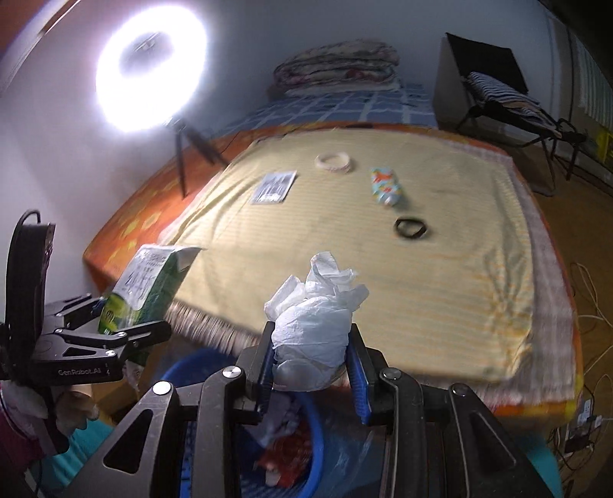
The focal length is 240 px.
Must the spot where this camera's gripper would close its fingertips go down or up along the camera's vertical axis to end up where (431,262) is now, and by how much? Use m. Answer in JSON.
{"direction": "up", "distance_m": 0.039}

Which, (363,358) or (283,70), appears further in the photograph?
(283,70)

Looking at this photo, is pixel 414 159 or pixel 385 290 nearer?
pixel 385 290

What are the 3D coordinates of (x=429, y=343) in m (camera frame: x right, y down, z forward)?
(0.107, 0.068, 0.180)

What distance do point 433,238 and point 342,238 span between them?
0.111 metres

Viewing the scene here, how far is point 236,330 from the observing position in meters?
0.228

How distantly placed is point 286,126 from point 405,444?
781mm

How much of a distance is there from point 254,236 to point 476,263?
27.9 cm

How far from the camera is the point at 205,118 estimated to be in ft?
2.977

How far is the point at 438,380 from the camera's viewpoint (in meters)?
0.158

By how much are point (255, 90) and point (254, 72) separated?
0.127 meters

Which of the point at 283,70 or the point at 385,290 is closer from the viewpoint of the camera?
the point at 385,290

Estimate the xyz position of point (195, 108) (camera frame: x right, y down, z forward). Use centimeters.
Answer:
(-52.3, -73.5, 83.7)

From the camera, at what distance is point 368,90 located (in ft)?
3.325

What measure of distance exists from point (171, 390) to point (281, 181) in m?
0.375

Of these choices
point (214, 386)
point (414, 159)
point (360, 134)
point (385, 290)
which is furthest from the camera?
point (360, 134)

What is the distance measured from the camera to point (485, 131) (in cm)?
113.1

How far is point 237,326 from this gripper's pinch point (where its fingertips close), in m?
0.127

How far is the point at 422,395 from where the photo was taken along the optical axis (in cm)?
6.2

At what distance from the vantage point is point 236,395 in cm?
7.0

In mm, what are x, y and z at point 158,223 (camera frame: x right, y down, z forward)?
(-322, -90, 433)

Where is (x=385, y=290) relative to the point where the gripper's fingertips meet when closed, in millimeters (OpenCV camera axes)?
(75, -12, 94)

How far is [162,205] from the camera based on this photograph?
49.5 cm

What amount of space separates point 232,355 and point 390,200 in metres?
0.264

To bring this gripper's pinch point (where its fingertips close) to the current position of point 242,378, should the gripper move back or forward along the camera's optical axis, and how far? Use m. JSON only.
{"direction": "back", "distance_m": 0.055}

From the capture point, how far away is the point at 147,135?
0.662 metres

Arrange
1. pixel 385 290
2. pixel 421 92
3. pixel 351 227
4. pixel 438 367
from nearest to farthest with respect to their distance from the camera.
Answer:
pixel 438 367 → pixel 385 290 → pixel 351 227 → pixel 421 92
